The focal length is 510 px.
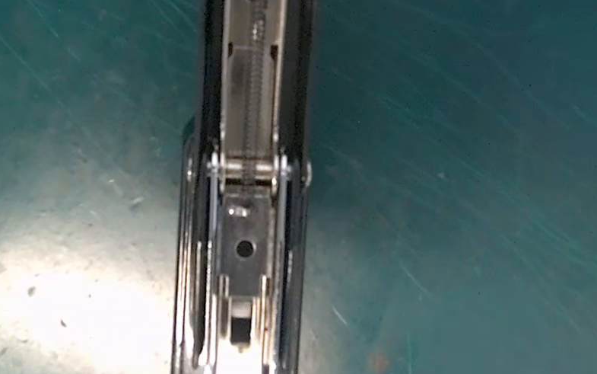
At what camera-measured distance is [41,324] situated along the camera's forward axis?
0.14 metres

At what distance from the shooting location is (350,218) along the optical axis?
0.457ft

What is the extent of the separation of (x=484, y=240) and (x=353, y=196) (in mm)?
37

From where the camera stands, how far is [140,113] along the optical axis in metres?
0.12

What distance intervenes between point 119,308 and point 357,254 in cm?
6.6

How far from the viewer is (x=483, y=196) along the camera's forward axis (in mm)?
142

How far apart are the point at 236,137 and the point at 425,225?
0.06 meters

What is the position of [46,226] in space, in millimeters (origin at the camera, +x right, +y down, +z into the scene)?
(-68, 10, 130)

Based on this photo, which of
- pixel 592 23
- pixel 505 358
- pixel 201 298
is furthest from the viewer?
pixel 505 358

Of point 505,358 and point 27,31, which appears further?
point 505,358

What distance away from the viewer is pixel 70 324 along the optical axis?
0.455 feet

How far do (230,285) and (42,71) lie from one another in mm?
69

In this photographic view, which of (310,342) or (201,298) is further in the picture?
(310,342)

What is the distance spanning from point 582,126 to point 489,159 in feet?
0.08

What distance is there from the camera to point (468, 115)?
0.14 meters

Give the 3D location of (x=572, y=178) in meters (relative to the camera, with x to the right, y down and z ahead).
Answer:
(0.069, -0.003, 0.143)

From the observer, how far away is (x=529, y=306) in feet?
0.50

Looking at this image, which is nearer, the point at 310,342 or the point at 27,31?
the point at 27,31

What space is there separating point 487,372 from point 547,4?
93 millimetres

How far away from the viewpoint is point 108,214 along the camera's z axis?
0.431ft

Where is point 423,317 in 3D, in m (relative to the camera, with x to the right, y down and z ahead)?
(0.033, 0.032, 0.149)

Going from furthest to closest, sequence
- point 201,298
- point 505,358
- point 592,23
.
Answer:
point 505,358
point 592,23
point 201,298

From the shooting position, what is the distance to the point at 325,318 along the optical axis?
146 mm
